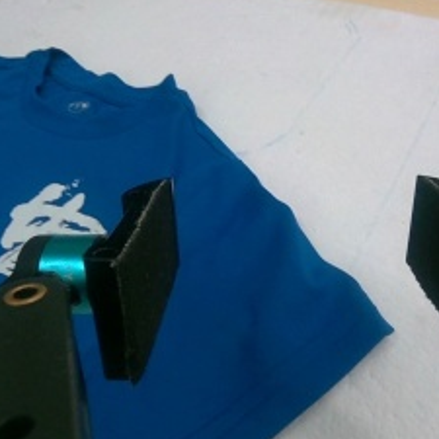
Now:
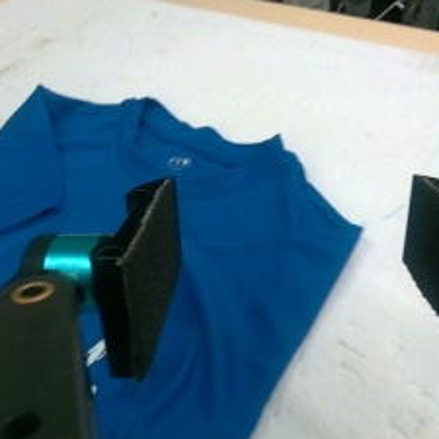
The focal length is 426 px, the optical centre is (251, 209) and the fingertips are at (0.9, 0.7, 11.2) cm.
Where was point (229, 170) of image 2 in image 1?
[124, 110]
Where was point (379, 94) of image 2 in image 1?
[279, 38]
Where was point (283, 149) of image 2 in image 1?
[175, 87]
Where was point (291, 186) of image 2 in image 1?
[182, 121]
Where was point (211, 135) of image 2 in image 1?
[114, 81]
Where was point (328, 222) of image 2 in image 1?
[214, 151]
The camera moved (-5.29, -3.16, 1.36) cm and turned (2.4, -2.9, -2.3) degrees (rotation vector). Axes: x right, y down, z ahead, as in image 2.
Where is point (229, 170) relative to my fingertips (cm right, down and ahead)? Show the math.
Match in image 1: (124, 110)
Lens distortion: small
Without the rotation = (124, 110) rotated by (-2.4, 2.9, 2.3) degrees = (152, 125)
Shift in x = 152 - 229 = -77 px
Pixels from centre = 152 - 251 = -99 px
Depth = (focal length * move right - pixels from centre * move ahead) / shift = (426 * (-5.29) - (-99) * 1.36) / (-77) = (-2253.54 - (-134.64)) / (-77) = -2118.9 / (-77) = 27.5 cm
Right of the camera = (x - centre x) * depth / focal length = (229 - 251) * 27.5 / 426 = -1.4 cm
Down from the camera = (y - centre y) * depth / focal length = (170 - 209) * 27.5 / 426 = -2.5 cm
From the fingertips = (right, down, depth) - fingertips = (-1.4, -2.5, 27.5) - (0.9, 0.7, 11.2) = (-2.3, -3.2, 16.3) cm
Would the fingertips close on that exact spot? no
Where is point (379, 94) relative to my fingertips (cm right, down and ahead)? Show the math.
Match in image 1: (279, 38)
Lens distortion: small
Without the rotation = (279, 38) rotated by (-2.4, 2.9, 2.3) degrees = (307, 59)
Shift in x = 307 - 379 = -72 px
Pixels from centre = 307 - 251 = 56 px
Depth = (focal length * move right - pixels from centre * move ahead) / shift = (426 * (-5.29) - 56 * 1.36) / (-72) = (-2253.54 - 76.16) / (-72) = -2329.7 / (-72) = 32.4 cm
Right of the camera = (x - centre x) * depth / focal length = (379 - 251) * 32.4 / 426 = 9.7 cm
Down from the camera = (y - centre y) * depth / focal length = (94 - 209) * 32.4 / 426 = -8.7 cm
From the fingertips = (right, down, depth) - fingertips = (9.7, -8.7, 32.4) - (0.9, 0.7, 11.2) = (8.8, -9.4, 21.2) cm
Would the fingertips close on that exact spot? no
